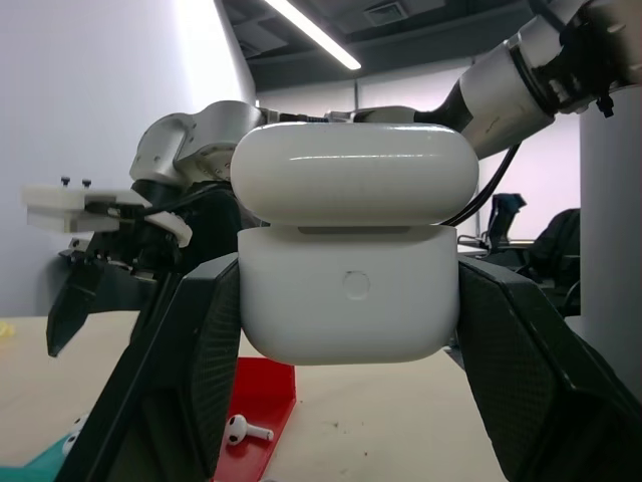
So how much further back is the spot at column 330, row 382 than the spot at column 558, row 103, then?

~5.2 inches.

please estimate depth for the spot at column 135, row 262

~10.3 inches.

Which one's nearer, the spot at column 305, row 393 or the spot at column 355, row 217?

The spot at column 355, row 217.

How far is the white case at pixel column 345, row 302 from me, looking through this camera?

~3.3 inches.

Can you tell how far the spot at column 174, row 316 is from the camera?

~2.7 inches.

